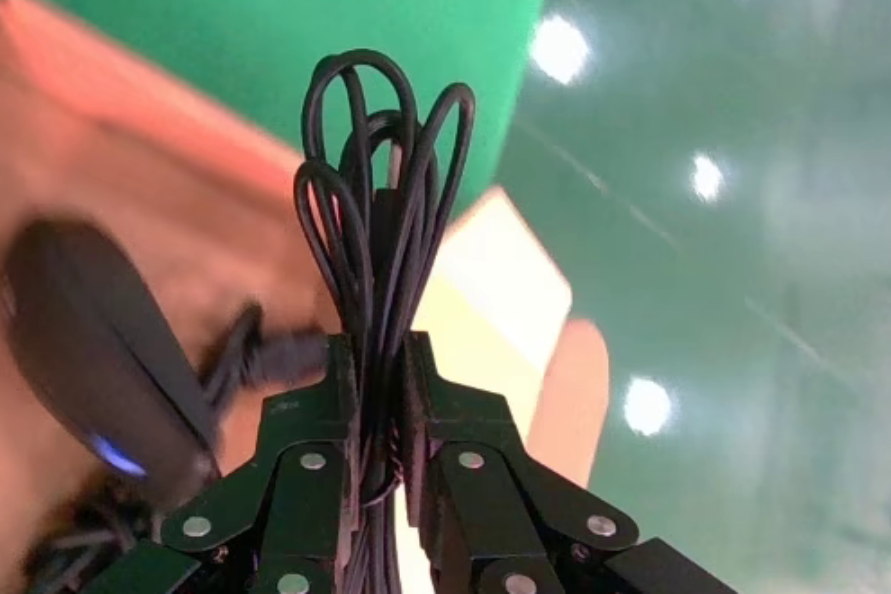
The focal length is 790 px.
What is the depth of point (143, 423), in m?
0.253
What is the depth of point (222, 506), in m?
0.106
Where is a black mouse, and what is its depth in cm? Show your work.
Location: (94, 357)
Edge pixels: (40, 400), (170, 326)
Size in pixels = sqrt((170 - 40)**2 + (400 - 326)**2) = 150 px
Real size ~ 4.8 cm
Depth = focal length * real size / size in pixels = 790 * 4.8 / 150 = 25.3 cm
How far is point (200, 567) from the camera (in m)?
0.096
